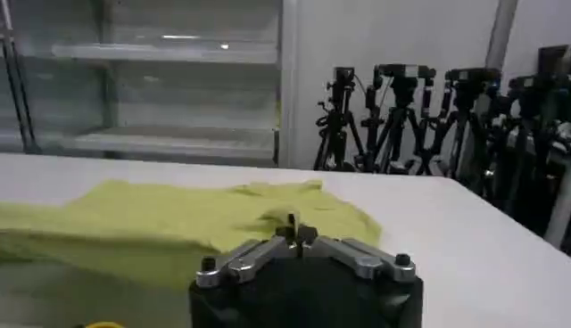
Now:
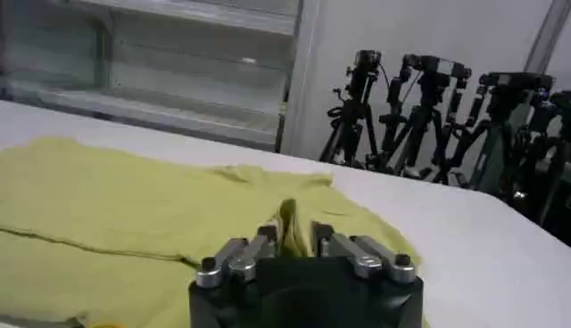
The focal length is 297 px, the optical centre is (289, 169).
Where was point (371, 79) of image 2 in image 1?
[348, 91]
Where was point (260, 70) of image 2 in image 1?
[252, 94]
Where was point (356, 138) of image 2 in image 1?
[342, 144]
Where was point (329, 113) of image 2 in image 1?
[317, 123]
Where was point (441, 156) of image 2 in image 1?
[420, 148]
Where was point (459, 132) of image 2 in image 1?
[433, 124]
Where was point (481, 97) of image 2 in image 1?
[449, 91]
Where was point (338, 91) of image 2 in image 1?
[322, 103]
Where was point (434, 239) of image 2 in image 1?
[400, 216]
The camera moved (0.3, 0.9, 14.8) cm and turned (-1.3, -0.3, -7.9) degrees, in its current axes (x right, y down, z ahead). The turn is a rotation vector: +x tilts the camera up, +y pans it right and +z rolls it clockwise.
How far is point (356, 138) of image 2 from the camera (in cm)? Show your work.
Same point in image 1: (342, 144)
Lens distortion: small
Without the rotation = (342, 144) rotated by (1.3, 0.3, 7.9) degrees = (347, 145)
Shift in x = 347 − 356 = -9 px, too small to triangulate
Estimated depth ≈ 101.6 cm
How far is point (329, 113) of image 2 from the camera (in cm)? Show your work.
Same point in image 1: (317, 123)
Lens distortion: small
Without the rotation = (317, 123) rotated by (1.3, 0.3, 7.9) degrees = (325, 120)
Shift in y = 120 − 113 = 7 px, too small to triangulate
Estimated depth ≈ 128.7 cm
